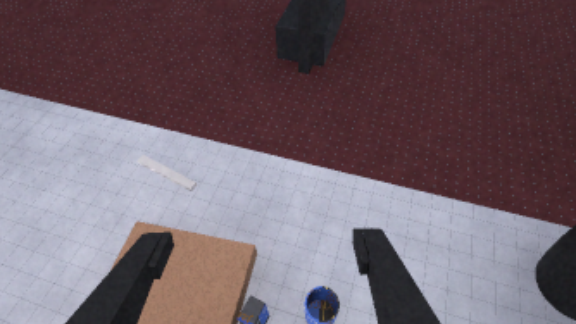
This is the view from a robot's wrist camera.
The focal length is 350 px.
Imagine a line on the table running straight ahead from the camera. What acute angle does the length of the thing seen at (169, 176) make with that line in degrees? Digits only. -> 57
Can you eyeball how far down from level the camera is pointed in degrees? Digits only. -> 54
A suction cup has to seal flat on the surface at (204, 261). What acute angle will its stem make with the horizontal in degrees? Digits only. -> 90
